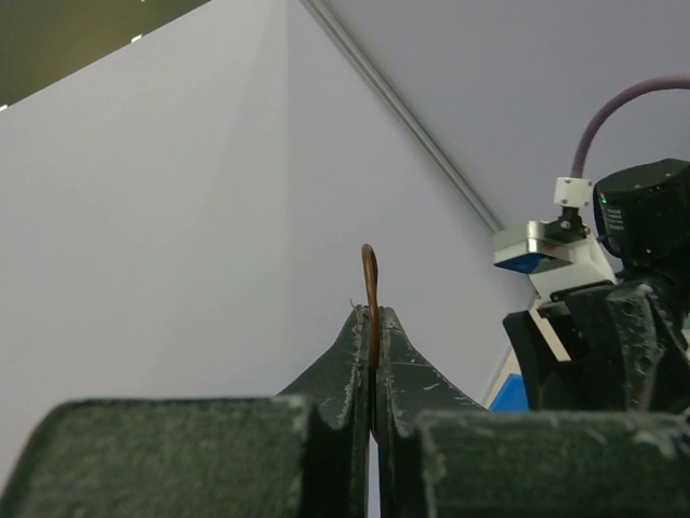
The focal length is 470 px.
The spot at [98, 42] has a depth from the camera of 2.846 meters.
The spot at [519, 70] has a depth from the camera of 0.826 meters.
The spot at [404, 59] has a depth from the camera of 0.950 meters.
